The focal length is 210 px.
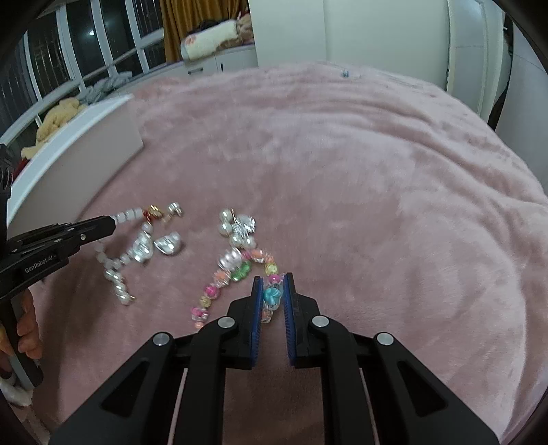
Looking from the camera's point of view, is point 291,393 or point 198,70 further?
point 198,70

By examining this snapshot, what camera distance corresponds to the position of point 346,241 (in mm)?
154

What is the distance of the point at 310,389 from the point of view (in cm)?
9.9

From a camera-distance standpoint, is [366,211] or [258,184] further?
[258,184]

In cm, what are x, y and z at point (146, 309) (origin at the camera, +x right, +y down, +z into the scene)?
(-10.5, 6.8, 14.0)

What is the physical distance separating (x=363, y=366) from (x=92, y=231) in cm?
21.3

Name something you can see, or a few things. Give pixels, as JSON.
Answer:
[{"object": "colorful bead bracelet", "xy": [236, 274]}]

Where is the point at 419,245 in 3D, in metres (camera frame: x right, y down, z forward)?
(0.116, 0.015, 0.139)

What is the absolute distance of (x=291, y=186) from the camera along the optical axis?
19.7 cm

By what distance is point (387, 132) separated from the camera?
0.24m

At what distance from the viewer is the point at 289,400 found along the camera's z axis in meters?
0.10

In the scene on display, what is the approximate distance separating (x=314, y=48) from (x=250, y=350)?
4.204 feet

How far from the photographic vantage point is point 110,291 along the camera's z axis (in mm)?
149

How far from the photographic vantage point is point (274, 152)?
0.23 meters

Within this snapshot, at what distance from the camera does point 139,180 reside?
0.23 metres

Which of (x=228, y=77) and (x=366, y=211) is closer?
(x=366, y=211)

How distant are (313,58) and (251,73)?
0.68 m

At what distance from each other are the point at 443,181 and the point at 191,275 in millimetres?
268
